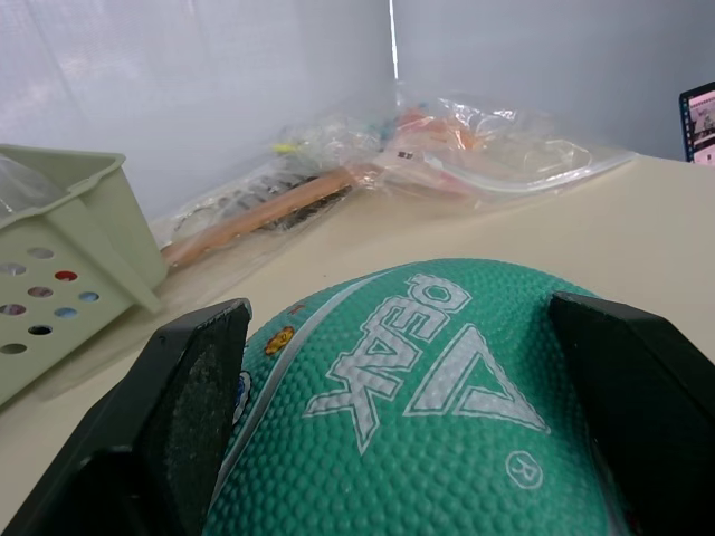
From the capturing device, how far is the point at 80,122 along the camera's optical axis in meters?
0.505

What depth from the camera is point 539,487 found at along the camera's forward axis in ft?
0.227

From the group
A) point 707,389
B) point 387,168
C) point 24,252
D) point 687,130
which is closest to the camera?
point 707,389

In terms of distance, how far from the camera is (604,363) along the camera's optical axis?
79 millimetres

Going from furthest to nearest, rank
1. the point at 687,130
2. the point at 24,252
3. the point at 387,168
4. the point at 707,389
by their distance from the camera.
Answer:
1. the point at 687,130
2. the point at 387,168
3. the point at 24,252
4. the point at 707,389

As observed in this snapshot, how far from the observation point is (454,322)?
95 millimetres

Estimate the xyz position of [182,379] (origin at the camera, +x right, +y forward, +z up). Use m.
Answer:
(-0.026, 0.066, -0.017)

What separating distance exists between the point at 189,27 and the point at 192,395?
0.615 m

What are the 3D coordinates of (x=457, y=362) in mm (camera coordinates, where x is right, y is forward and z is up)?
(19, 85, -18)

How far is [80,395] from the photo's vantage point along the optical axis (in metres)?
0.298

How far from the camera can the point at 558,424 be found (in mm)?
81

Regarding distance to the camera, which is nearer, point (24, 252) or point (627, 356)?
point (627, 356)

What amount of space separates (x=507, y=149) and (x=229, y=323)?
0.486m

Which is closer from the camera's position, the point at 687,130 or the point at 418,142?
the point at 418,142

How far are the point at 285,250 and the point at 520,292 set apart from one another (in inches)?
13.15

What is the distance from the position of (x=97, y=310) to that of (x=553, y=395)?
305mm

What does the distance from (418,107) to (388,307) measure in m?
0.579

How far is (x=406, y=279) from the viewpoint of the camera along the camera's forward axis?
0.113m

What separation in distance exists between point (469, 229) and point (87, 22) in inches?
18.68

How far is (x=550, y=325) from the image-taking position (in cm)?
10.0

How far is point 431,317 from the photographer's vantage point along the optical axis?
0.316 feet

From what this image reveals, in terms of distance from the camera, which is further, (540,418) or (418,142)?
(418,142)

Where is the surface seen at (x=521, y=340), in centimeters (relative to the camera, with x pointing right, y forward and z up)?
(3.5, 9.5, -1.6)
